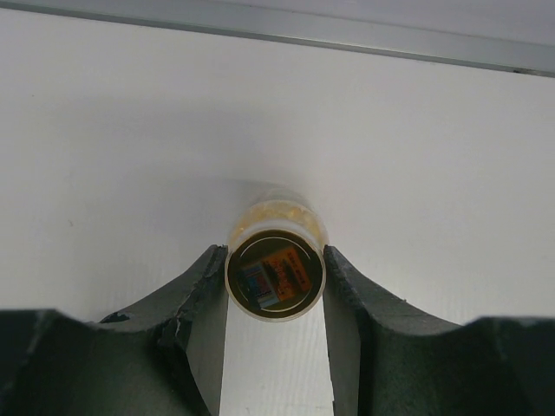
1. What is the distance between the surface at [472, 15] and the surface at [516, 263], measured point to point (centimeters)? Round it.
~19 cm.
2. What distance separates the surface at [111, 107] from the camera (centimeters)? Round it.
~24 cm.
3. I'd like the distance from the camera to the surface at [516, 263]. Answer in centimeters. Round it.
~25 cm.
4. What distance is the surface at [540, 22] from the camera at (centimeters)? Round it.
~25 cm.
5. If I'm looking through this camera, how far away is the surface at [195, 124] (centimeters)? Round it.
~24 cm.
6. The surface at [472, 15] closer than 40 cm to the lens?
Yes.
